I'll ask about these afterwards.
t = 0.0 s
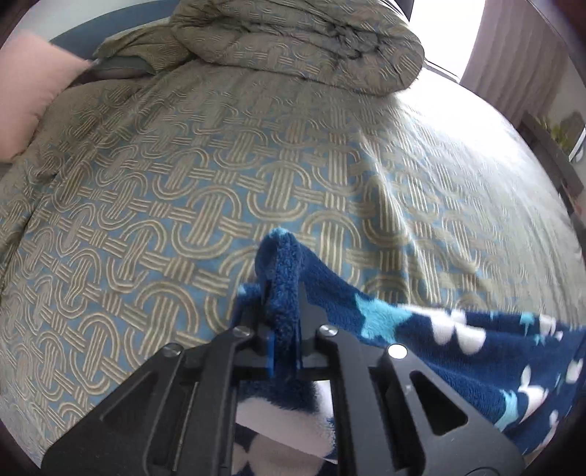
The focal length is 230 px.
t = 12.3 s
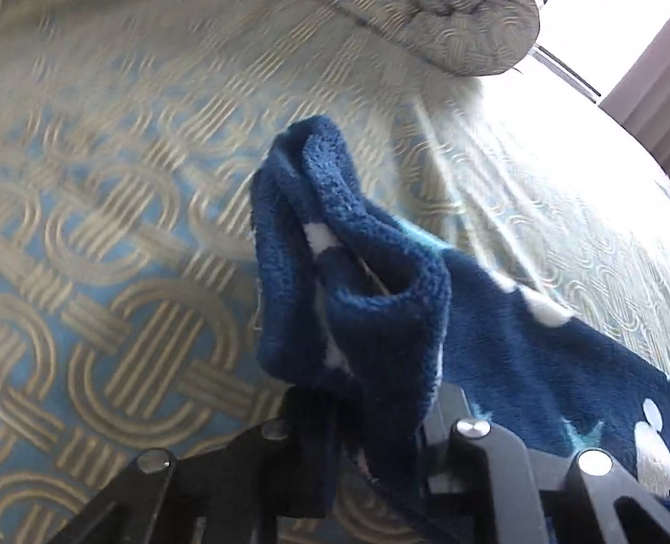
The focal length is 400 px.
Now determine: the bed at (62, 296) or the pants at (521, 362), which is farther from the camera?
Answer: The pants, by depth.
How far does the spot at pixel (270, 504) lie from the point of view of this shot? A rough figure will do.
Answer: The spot at pixel (270, 504) sits about 7 cm away.
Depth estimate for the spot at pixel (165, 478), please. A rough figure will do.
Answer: Close to 6 cm.
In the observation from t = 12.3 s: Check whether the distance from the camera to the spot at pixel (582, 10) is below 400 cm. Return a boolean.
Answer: True
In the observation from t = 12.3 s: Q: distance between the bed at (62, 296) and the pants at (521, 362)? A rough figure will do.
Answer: About 25 cm apart.
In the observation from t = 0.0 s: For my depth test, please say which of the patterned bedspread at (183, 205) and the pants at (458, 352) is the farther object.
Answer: That's the patterned bedspread.
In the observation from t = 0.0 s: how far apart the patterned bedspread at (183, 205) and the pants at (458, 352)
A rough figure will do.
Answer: Roughly 30 cm in a straight line.
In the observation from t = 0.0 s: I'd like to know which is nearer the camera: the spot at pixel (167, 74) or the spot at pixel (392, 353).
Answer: Looks like the spot at pixel (392, 353).
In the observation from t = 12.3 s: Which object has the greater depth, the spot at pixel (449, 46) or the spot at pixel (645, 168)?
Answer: That's the spot at pixel (645, 168).
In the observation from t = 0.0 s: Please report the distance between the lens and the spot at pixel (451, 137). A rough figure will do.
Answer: It's roughly 36 cm from the lens.
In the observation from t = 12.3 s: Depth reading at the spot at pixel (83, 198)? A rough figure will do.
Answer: It's roughly 20 cm from the lens.
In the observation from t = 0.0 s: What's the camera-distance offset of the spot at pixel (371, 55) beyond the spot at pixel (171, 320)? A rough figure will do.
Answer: 18 cm more distance.
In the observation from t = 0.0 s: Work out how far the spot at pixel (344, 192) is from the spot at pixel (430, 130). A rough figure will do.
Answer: They're about 31 cm apart.
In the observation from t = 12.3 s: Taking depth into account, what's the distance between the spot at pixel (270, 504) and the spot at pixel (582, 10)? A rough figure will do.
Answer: Roughly 249 cm.
